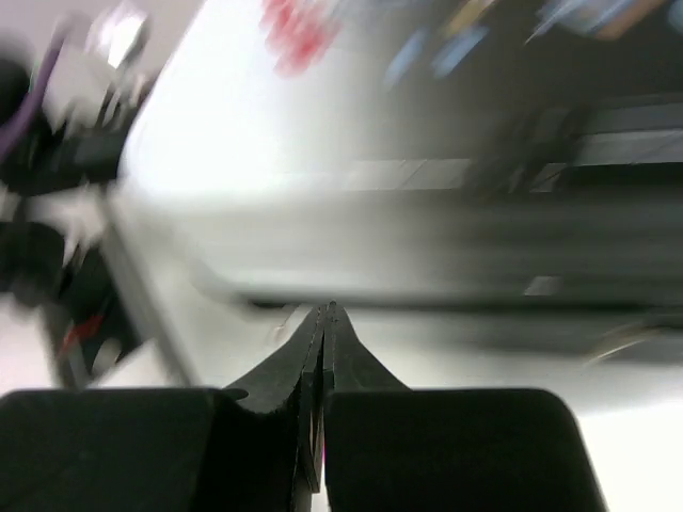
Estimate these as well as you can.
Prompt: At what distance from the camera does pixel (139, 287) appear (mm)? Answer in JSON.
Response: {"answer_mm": 501}

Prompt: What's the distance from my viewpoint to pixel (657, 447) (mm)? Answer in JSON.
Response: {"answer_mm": 288}

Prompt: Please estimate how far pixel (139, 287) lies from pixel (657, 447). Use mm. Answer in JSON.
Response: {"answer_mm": 516}

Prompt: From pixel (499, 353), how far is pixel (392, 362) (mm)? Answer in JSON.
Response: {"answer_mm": 91}

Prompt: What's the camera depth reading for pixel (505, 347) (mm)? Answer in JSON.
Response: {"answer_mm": 350}

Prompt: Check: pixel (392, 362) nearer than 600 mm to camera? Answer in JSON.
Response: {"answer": true}

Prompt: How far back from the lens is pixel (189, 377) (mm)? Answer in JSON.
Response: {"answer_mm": 422}

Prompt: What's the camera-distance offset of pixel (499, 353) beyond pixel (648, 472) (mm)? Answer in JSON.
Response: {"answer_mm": 66}

